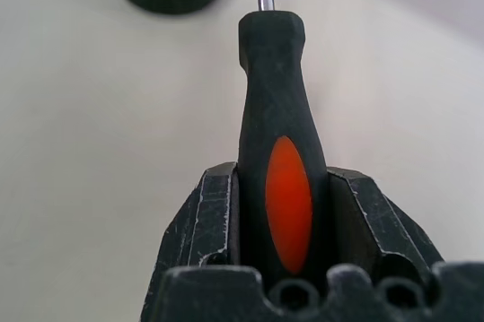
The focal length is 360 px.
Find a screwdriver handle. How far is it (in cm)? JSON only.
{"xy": [286, 237], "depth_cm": 7.6}
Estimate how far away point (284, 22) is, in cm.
10.5
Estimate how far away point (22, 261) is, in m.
0.108
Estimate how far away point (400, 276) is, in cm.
6.2
